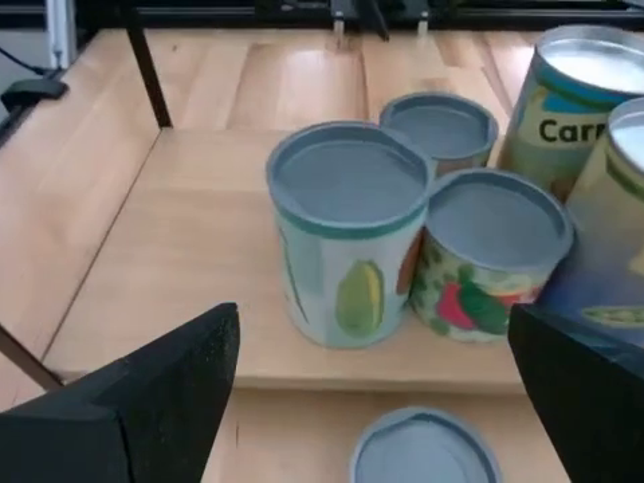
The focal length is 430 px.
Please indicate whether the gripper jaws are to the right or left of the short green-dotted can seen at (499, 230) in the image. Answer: Left.
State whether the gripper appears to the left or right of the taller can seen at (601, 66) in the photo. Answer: Left.
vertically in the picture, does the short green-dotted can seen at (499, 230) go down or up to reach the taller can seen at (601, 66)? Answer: Up.
